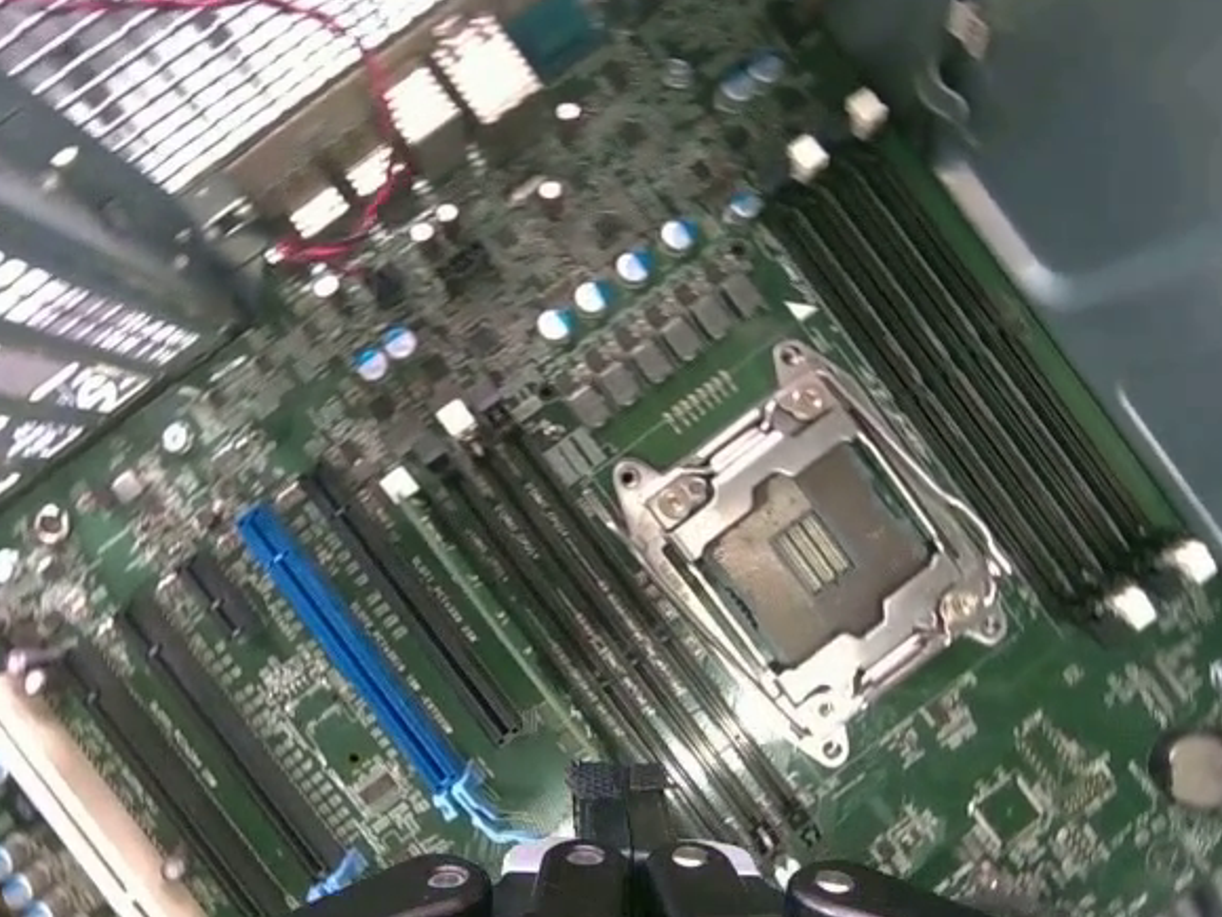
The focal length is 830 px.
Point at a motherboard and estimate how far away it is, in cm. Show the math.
Position in the image: (675, 452)
Endpoints: (28, 486), (1127, 447)
Apparent size = √((1127 - 28)² + (486 - 447)²) = 1100 px
True size ≈ 31.0 cm
Distance from the camera = focal length · true size / apparent size = 830 · 31.0 / 1100 = 23.4 cm
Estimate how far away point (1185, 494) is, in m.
0.229
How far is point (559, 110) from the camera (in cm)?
22.0
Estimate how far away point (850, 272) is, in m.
0.232
